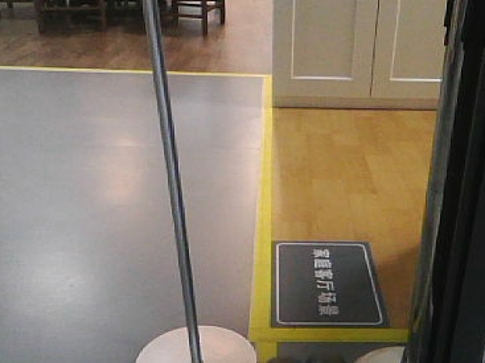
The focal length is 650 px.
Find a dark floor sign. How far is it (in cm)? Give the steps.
Pixel: (325, 280)
Opposite edges: (274, 284), (377, 284)
Size in the image = 377 - 274 = 103 px
Real size ~ 29.0 cm
Distance from the camera = focal length * real size / size in the image = 650 * 29.0 / 103 = 183.0 cm
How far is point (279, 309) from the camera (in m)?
1.73
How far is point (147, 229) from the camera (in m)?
2.11
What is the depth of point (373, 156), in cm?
268.5
